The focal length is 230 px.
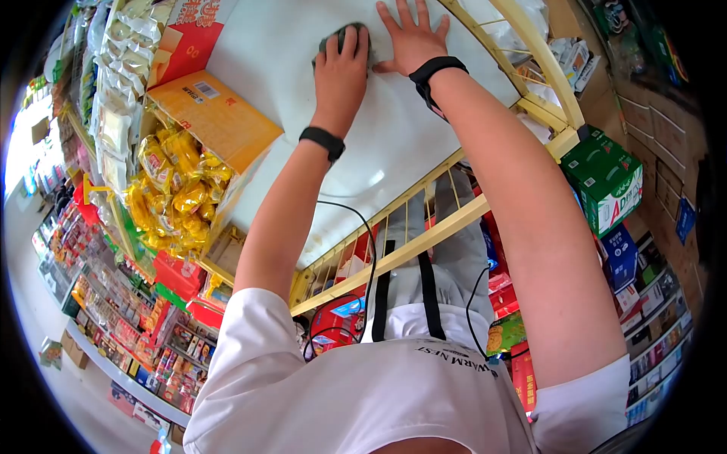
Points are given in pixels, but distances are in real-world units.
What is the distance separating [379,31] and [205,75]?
37.7 cm

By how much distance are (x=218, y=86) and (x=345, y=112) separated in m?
0.31

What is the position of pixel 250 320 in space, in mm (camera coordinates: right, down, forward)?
(-108, 106, 196)

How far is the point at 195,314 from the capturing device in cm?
53.4

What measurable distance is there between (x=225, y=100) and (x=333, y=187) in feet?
1.02

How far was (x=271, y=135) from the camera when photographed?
435 mm

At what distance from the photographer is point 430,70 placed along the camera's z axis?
208 millimetres

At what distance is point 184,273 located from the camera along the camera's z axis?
0.63 meters

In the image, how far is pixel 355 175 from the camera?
49.9cm

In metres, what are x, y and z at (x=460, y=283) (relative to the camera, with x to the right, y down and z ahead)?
(0.251, 0.174, 0.522)

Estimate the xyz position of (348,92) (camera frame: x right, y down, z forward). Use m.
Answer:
(-0.016, -0.178, 0.310)

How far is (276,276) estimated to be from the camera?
9.89 inches

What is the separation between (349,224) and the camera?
1.973ft

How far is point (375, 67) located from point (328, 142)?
0.17m

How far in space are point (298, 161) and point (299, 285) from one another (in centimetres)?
58.0

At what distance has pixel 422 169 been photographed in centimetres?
46.6

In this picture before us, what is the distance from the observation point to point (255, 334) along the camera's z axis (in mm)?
186
